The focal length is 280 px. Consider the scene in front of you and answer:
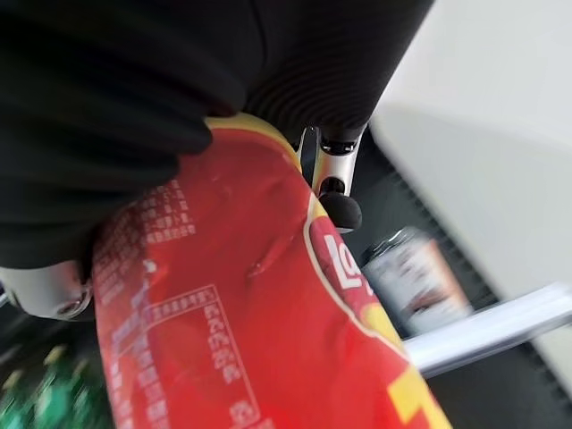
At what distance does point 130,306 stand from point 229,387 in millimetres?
33

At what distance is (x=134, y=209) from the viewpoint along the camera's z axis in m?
0.08

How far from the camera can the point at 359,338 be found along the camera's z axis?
0.07 metres

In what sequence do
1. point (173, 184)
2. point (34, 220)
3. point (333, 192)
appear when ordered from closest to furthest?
1. point (34, 220)
2. point (173, 184)
3. point (333, 192)

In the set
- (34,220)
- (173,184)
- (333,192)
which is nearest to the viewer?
(34,220)

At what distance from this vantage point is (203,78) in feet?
0.19

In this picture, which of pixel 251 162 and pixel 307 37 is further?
pixel 251 162

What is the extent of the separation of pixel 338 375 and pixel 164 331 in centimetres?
4.5

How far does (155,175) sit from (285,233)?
0.125 ft

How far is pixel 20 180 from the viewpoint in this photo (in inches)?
2.04

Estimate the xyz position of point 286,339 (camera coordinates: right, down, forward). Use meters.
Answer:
(0.004, 0.028, 0.072)

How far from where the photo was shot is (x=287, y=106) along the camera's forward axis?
8.4 cm

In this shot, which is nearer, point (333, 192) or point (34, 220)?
point (34, 220)

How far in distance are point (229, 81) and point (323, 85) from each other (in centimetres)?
2.8

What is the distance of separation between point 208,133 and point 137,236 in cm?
3.5

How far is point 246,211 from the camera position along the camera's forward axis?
3.36 inches

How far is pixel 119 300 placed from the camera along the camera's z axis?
0.08 m

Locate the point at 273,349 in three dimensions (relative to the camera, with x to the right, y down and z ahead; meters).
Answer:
(0.000, 0.031, 0.071)

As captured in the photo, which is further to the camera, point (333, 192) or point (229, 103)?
point (333, 192)

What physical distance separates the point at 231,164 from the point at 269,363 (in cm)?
5.8

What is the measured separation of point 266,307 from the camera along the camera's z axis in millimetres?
75

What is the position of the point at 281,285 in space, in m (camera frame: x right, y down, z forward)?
(0.003, 0.016, 0.077)

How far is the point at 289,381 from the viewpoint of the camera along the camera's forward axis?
7.0 cm
